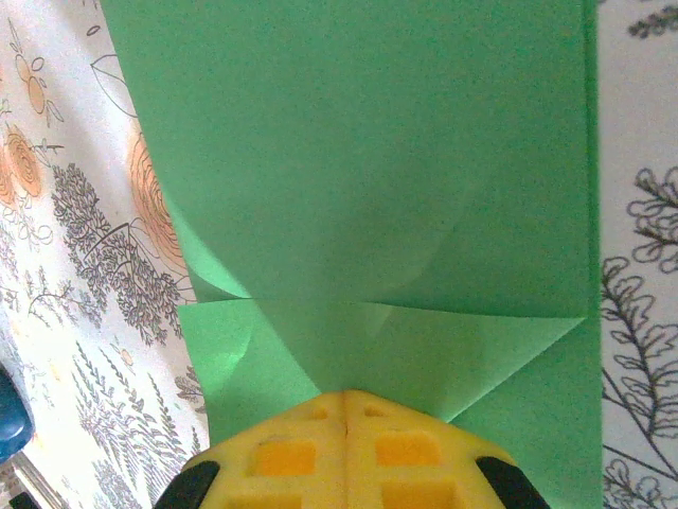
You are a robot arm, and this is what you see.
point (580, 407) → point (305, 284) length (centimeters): 5
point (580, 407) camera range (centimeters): 6
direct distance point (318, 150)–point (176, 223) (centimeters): 5
